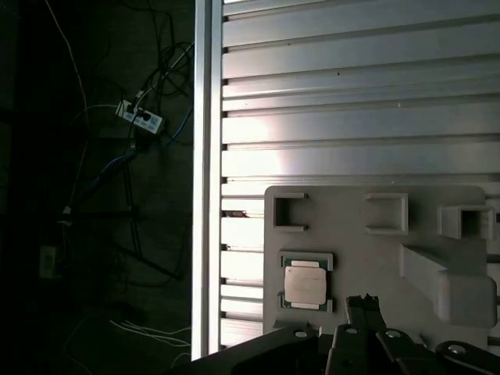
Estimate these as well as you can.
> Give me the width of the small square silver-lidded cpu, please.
Approximately 1.6 inches
